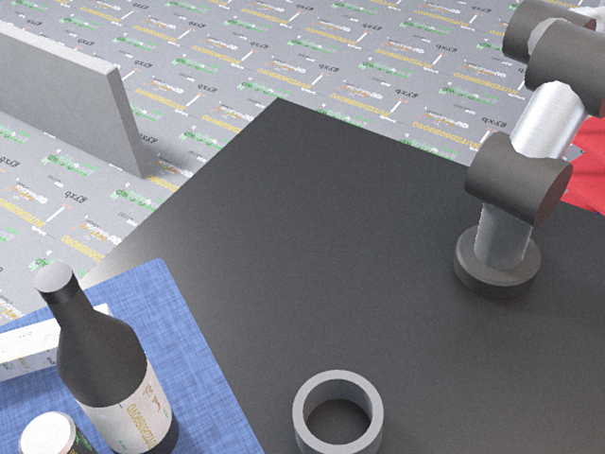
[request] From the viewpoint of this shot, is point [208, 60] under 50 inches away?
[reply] no
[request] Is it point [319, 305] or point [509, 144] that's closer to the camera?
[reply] point [509, 144]
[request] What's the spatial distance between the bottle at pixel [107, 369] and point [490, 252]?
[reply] 18.9 inches
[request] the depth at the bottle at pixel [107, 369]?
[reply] 21.9 inches
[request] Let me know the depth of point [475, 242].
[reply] 32.1 inches
